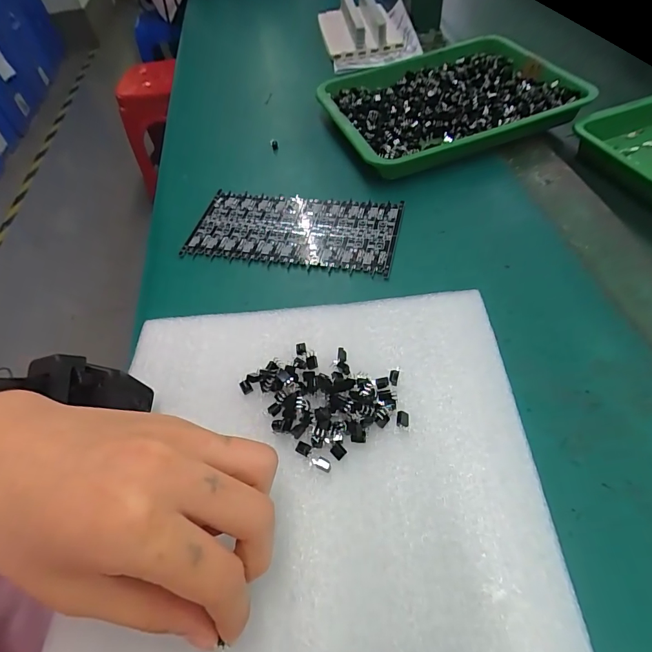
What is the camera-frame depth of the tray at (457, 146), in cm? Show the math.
Opposite edges: (351, 147), (587, 81)
True span parallel to the image plane ≈ 23.9 cm
Span in pixels = sqrt((587 - 351)^2 + (147 - 81)^2) = 245 px
Focal length ≈ 400 px
Distance = focal length * true span / span in pixels = 400 * 23.9 / 245 = 39.0 cm
